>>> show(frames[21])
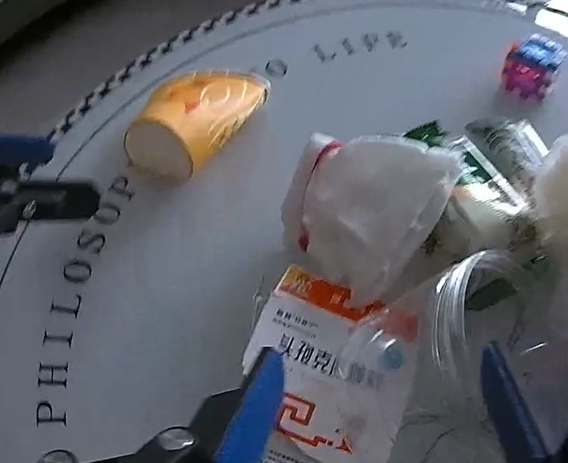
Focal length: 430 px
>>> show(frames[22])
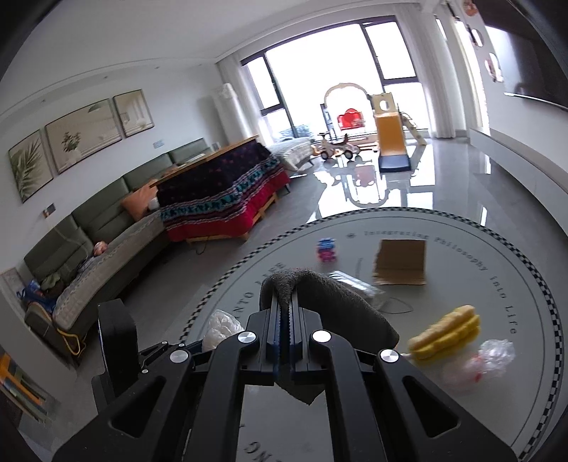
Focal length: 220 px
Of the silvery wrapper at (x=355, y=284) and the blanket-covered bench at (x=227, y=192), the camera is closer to the silvery wrapper.
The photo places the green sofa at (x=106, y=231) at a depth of 1.612 metres.
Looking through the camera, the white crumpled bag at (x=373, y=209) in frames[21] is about 0.184 metres away.
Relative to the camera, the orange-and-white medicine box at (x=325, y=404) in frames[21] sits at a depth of 0.164 metres.
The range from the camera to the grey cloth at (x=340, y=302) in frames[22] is 0.134 metres.
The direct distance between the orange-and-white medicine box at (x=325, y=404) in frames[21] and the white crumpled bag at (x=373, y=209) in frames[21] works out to 0.085 metres.
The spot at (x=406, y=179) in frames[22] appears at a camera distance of 1.717 metres.
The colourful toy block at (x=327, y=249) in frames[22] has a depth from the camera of 0.466 metres.
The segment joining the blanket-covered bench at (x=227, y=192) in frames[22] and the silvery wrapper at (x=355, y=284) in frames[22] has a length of 1.198 metres.
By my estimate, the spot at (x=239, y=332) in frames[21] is 0.217 metres from the camera.
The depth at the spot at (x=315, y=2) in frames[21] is 0.399 metres.
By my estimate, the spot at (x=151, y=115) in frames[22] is 2.220 metres from the camera.
